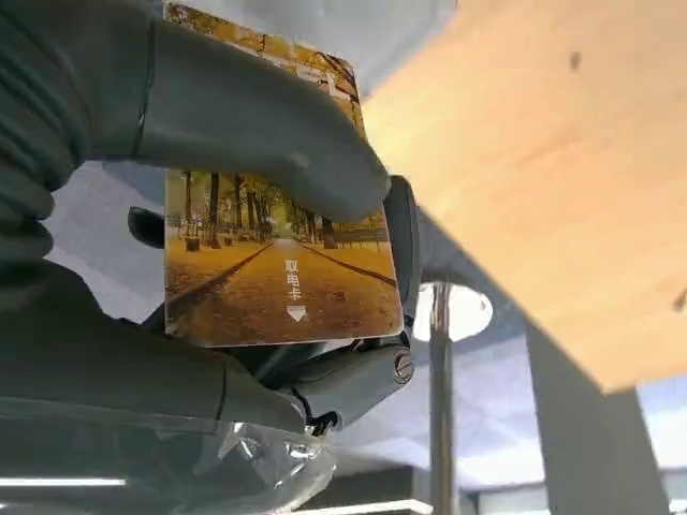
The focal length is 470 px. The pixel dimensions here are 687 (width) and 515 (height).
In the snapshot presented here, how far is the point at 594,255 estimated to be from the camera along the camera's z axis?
0.290 metres

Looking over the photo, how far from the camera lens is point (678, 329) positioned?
0.341m

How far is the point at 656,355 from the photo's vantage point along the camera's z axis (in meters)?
0.372

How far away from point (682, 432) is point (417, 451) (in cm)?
128.3

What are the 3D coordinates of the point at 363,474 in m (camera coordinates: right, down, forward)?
(0.127, 1.355, 2.871)

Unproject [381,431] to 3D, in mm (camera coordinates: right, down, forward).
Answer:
(200, 904, 2387)

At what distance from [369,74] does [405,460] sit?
2808 mm

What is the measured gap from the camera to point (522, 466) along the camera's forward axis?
2.544 meters

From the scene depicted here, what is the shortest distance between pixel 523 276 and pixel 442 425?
1.044m

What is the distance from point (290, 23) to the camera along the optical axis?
177mm

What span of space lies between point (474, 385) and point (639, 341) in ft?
5.461

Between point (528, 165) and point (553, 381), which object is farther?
point (553, 381)

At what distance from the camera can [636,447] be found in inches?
30.87

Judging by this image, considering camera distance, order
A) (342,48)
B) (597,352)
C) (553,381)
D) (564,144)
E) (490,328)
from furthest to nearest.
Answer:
(490,328) → (553,381) → (597,352) → (564,144) → (342,48)

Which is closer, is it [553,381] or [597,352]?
[597,352]

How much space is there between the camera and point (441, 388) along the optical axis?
132.1 cm

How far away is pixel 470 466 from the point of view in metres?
2.620
